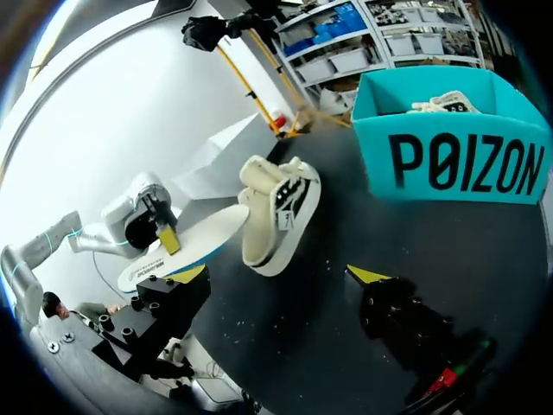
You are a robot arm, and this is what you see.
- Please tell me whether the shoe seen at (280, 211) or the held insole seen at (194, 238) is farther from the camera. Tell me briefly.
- The shoe is further away.
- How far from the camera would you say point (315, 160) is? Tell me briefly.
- Roughly 47.4 cm from the viewpoint.
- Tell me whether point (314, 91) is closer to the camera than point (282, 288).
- No
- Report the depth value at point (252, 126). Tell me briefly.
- Roughly 58.6 cm.
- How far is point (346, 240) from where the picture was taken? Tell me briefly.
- Depth: 28.0 cm.
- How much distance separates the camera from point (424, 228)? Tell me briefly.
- I'd say 21.0 cm.
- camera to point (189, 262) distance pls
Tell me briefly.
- I'd say 20.4 cm.
